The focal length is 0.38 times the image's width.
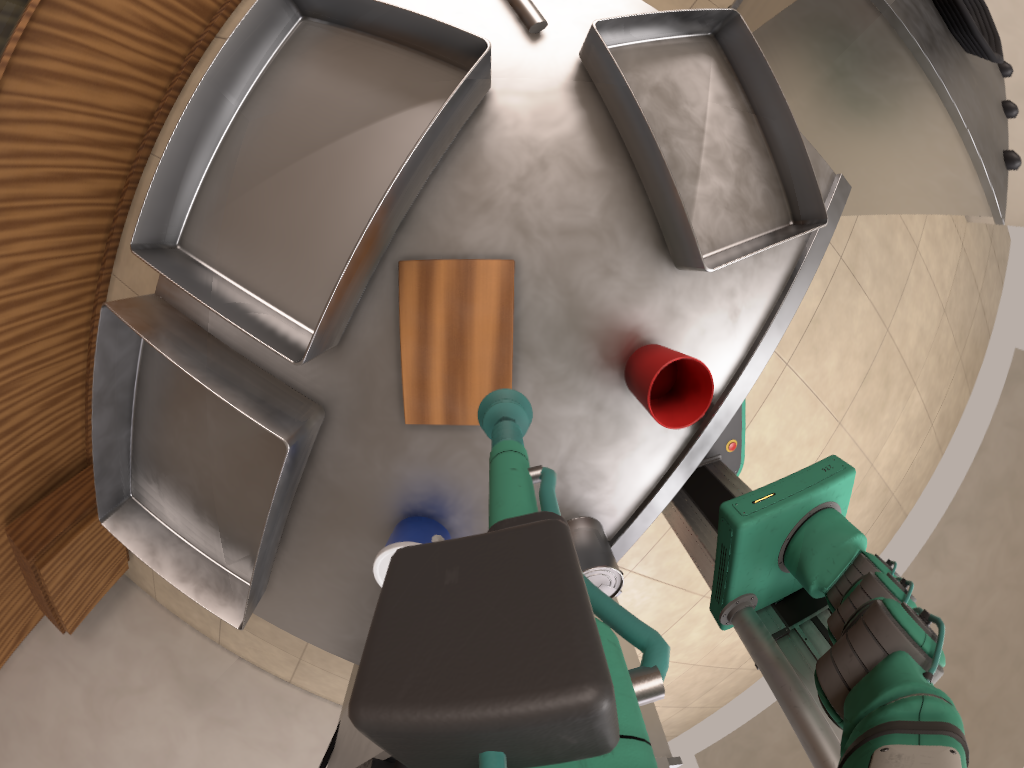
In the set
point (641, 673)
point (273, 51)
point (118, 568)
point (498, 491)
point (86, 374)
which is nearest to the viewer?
point (641, 673)

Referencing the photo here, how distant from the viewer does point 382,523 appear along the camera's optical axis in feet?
1.549

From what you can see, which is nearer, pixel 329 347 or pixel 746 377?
pixel 329 347

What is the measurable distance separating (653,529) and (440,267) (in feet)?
5.293

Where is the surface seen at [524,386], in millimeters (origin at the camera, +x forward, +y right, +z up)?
(428, 14, -3)

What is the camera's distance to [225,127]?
1.000ft

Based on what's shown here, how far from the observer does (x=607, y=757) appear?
0.123 feet

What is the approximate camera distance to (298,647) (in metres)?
1.793

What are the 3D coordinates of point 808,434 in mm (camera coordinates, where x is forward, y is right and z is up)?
(1520, 1461, -249)

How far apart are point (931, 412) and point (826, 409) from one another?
4.618 feet

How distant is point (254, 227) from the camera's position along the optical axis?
1.153 ft

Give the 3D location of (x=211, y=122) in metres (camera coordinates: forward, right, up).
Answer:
(0.278, -0.344, 0.299)

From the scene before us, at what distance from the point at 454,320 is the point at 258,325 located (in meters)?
0.205

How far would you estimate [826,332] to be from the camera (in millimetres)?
1373

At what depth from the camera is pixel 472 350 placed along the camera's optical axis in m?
0.405

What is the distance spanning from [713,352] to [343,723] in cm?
167.9

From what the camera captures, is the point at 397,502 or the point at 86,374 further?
the point at 86,374

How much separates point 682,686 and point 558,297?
319.9 centimetres

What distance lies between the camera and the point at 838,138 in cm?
61.4

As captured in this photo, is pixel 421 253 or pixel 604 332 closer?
pixel 421 253

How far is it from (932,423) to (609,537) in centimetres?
312.2

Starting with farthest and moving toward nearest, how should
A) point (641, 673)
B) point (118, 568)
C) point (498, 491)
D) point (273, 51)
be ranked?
point (118, 568), point (273, 51), point (498, 491), point (641, 673)

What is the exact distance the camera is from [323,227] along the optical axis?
1.180 feet
